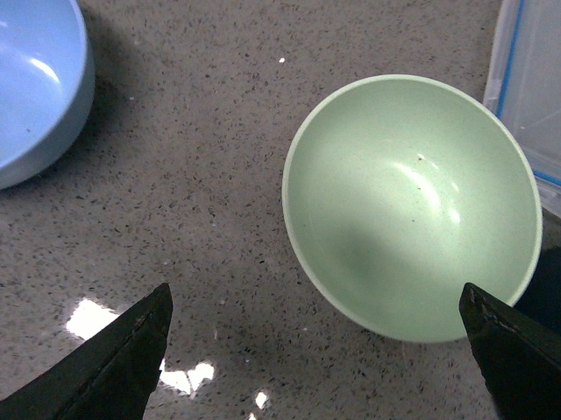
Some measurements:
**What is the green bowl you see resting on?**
A dark speckled surface.

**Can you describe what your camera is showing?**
A pale green bowl sits on a dark speckled surface near the two dark gripper fingers, with part of a blue dish at the upper left and a clear plastic item with a blue edge at the right.

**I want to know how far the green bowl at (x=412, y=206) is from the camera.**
8.5 inches

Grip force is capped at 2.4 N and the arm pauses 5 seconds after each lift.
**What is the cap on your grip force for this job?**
2.4 N

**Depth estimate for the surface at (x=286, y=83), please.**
9.1 inches

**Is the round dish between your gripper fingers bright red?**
No, it's pale green.

